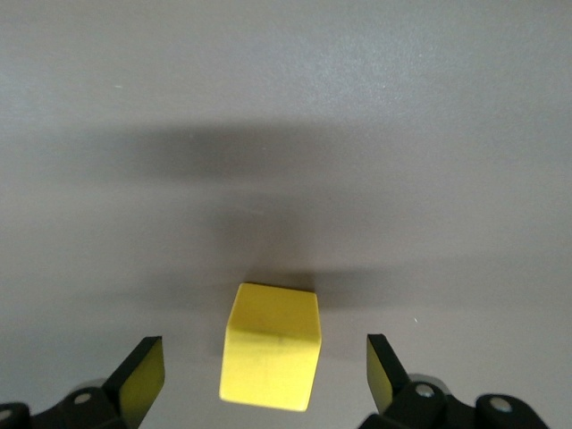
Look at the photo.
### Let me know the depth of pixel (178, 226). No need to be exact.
0.21 meters

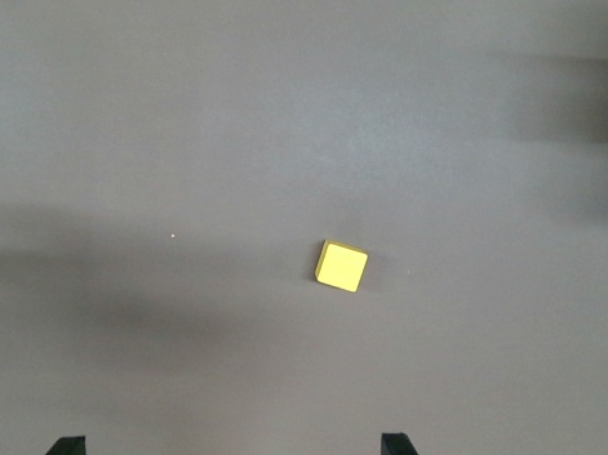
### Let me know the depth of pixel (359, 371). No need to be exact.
0.67 meters

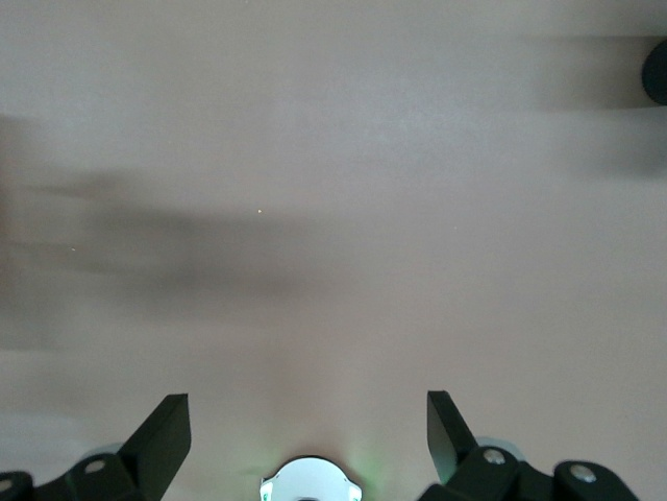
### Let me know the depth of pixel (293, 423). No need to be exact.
0.73 meters

